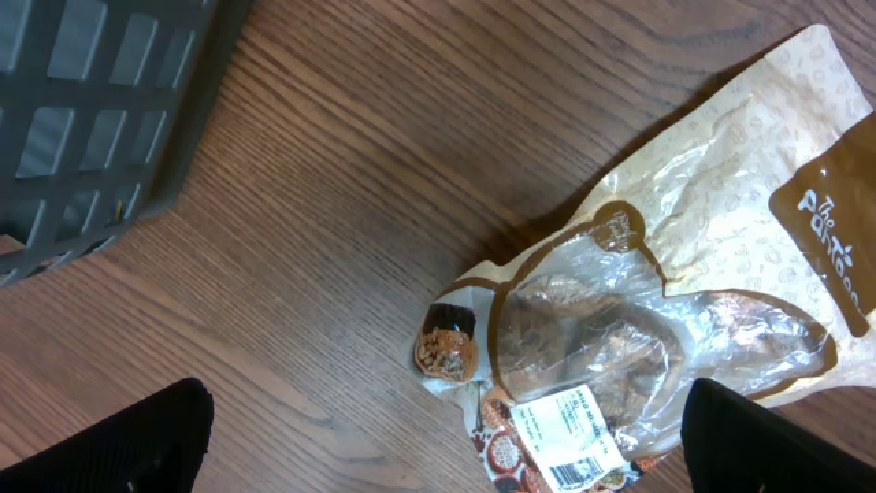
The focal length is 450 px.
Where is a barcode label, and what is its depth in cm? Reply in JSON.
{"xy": [567, 438], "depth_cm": 21.3}
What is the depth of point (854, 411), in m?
0.213
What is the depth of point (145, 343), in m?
0.284
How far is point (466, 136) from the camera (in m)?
0.222
